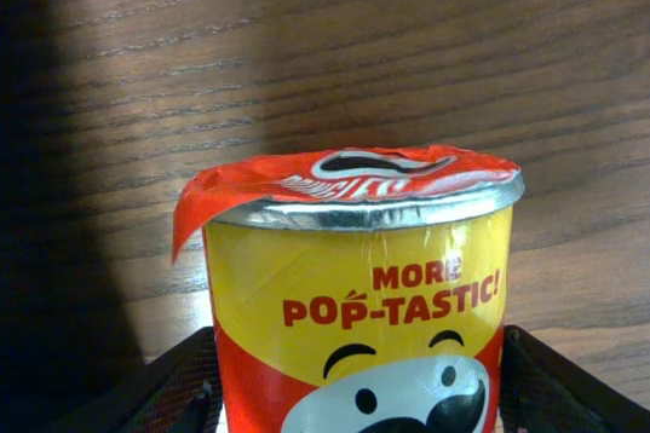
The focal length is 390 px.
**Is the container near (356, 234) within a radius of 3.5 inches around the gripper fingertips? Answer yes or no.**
Yes

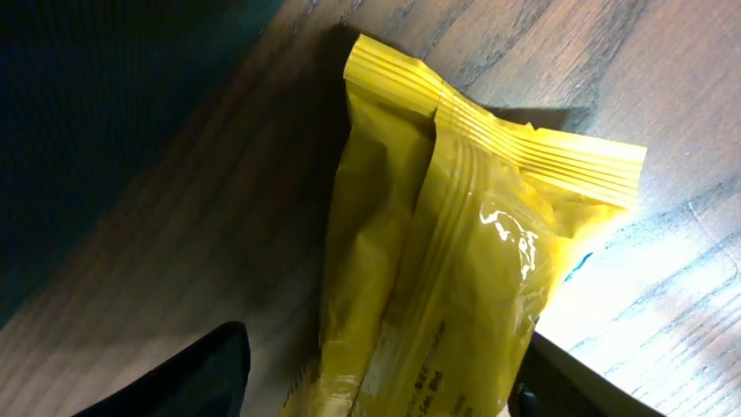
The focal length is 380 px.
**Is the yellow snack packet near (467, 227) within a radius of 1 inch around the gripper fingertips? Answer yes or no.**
No

